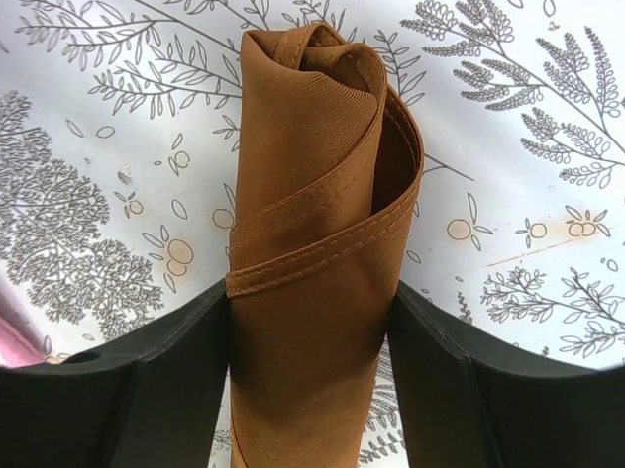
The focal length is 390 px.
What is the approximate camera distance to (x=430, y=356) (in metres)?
0.087

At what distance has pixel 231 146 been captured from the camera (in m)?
0.141

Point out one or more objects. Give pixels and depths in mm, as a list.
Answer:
- rust-orange satin napkin [313,241]: 104 mm

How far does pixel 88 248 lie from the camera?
16.2 cm

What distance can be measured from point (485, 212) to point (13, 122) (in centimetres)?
17.9

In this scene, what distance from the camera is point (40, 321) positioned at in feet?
0.584

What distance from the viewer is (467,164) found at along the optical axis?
0.133 metres

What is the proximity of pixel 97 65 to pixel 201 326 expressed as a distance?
0.335ft

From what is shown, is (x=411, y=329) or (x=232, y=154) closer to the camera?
(x=411, y=329)

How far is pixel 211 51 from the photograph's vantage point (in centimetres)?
13.0

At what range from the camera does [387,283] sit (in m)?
0.119

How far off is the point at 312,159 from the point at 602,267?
0.119 metres

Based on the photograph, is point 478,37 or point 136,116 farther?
point 136,116

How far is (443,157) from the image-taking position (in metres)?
0.134

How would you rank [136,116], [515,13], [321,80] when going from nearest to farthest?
[321,80]
[515,13]
[136,116]

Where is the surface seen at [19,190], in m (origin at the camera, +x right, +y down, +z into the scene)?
(-0.119, -0.018, 0.156)

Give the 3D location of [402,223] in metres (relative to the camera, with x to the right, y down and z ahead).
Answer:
(0.026, -0.003, 0.114)

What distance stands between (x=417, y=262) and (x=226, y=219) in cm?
7.5
